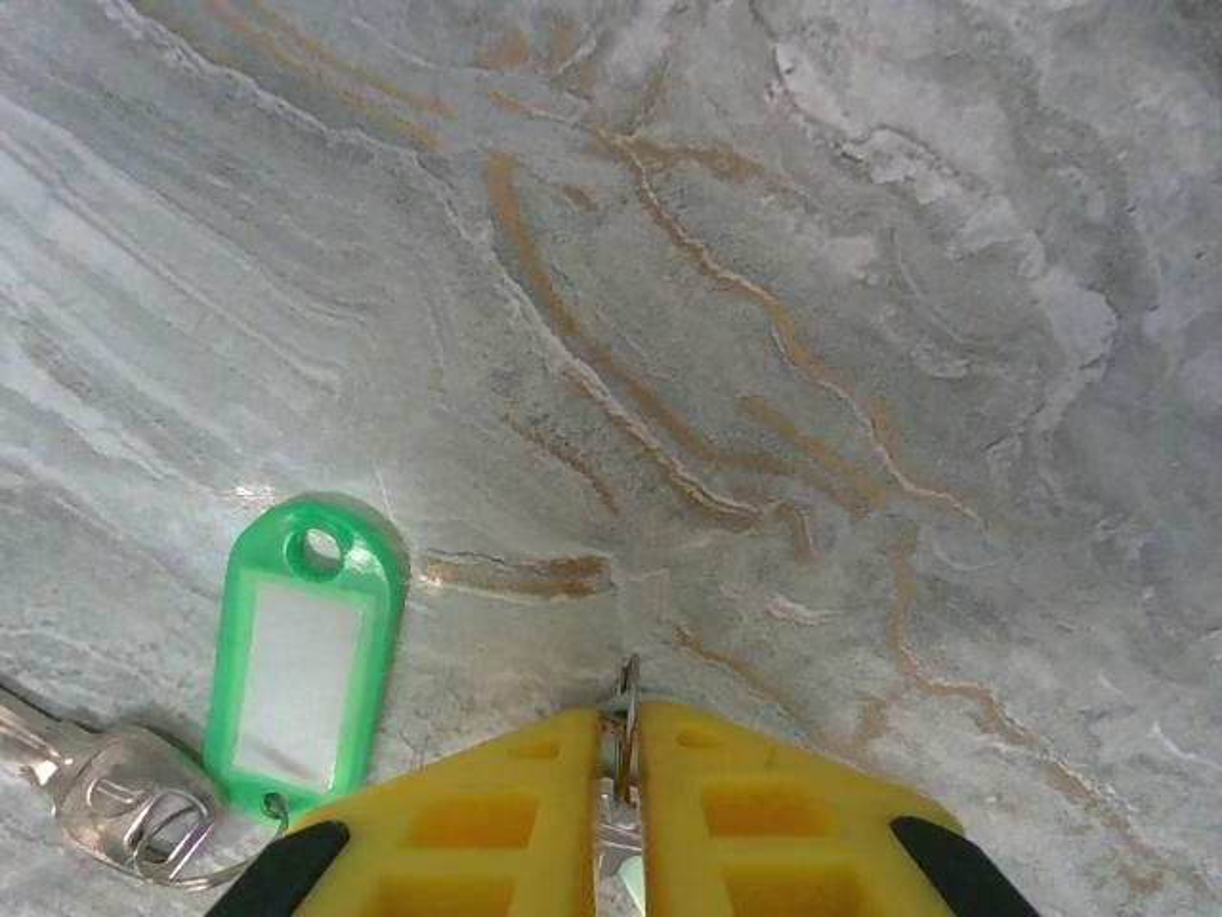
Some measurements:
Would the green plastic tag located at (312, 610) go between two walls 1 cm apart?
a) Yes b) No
b
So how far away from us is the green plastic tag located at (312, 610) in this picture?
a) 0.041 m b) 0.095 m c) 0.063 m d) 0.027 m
b
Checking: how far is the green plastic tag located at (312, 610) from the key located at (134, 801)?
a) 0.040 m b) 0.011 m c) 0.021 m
a
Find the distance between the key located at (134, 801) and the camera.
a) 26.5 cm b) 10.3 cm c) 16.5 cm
b
